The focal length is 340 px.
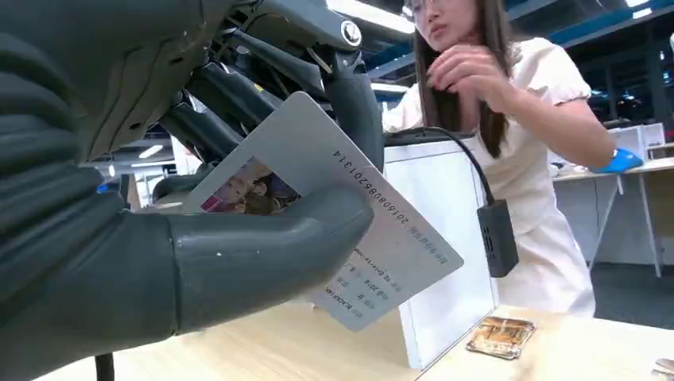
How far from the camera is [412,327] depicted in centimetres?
36.9

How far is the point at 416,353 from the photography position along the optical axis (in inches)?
14.65
